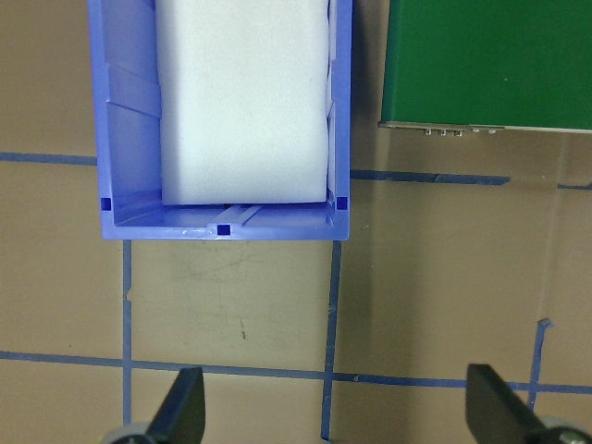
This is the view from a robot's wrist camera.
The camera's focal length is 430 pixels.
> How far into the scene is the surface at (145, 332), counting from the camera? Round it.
~52 cm.
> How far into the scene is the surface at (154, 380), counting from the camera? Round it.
~53 cm.
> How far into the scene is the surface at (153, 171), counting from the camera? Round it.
~43 cm.
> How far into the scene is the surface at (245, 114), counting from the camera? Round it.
~44 cm.
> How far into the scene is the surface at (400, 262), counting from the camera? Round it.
~49 cm.
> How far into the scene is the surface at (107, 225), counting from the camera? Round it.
~36 cm.
